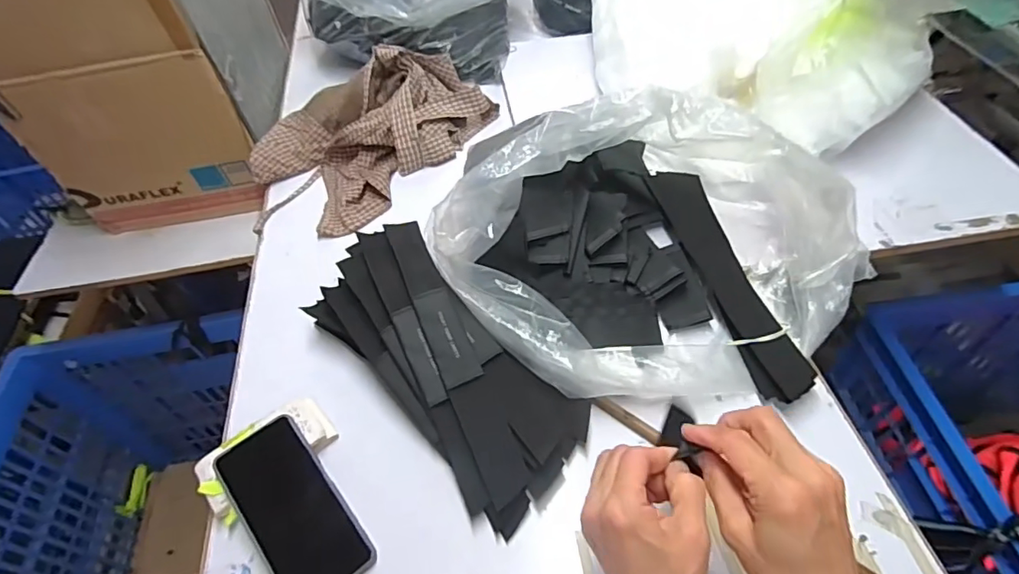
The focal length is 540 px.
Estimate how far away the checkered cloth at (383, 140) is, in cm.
81.5
